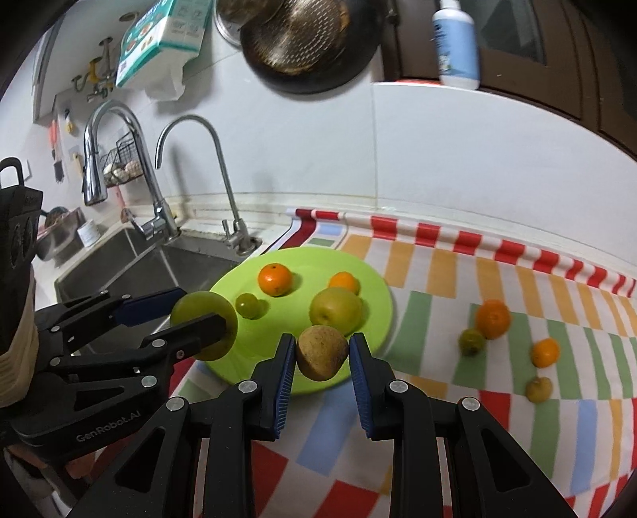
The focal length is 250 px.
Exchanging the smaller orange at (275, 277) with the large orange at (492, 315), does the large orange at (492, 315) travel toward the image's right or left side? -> left
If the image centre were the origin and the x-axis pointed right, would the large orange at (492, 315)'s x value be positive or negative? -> positive
